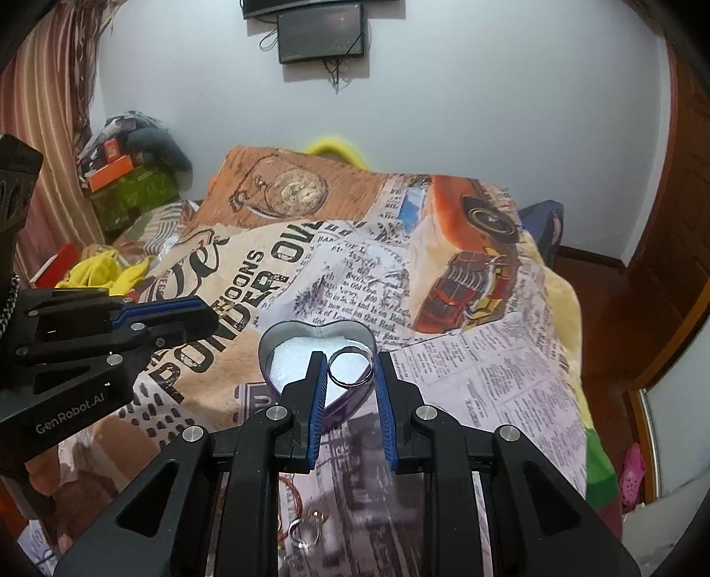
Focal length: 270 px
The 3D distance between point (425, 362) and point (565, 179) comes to 154.2 centimetres.
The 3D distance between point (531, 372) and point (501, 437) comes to 20.9 centimetres.
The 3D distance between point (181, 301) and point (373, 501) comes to 17.4 centimetres.
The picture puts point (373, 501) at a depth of 14.4 centimetres.
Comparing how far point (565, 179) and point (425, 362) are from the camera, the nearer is point (425, 362).
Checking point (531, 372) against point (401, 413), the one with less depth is point (401, 413).
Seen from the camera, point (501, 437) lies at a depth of 6.2 centimetres.
